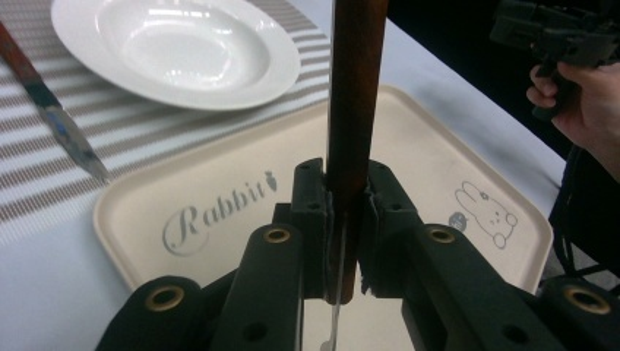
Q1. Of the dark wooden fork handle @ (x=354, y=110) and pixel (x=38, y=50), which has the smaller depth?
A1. dark wooden fork handle @ (x=354, y=110)

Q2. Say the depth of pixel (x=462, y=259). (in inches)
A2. 2.5

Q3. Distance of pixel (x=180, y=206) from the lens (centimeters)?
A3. 22.1

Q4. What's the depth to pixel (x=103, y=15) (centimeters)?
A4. 28.0

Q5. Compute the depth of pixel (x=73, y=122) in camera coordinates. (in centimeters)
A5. 23.0

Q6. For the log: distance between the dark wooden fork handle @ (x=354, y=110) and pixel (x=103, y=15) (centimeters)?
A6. 30.7

